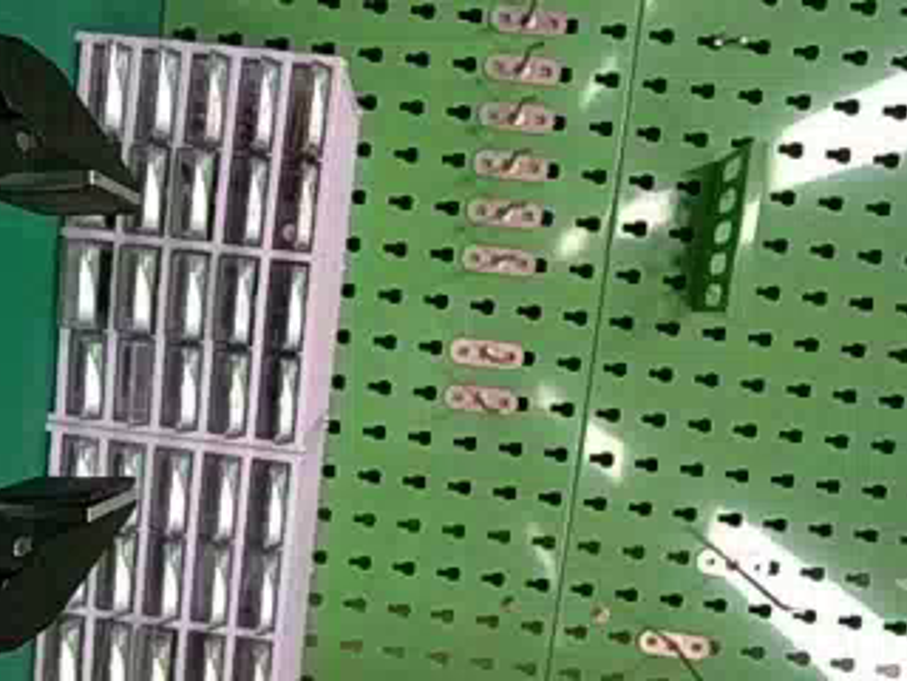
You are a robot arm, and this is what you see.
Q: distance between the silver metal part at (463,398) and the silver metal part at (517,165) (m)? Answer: ~0.279 meters
